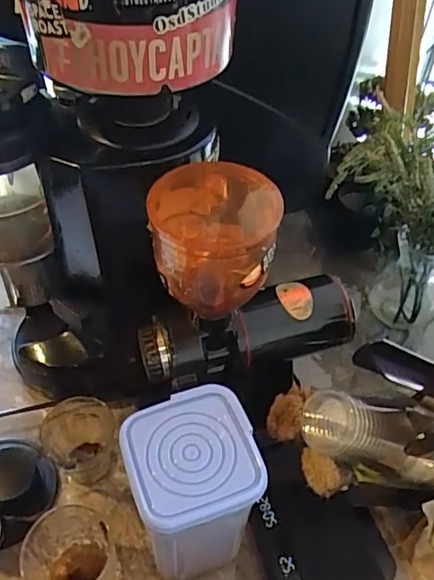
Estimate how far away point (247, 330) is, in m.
0.500
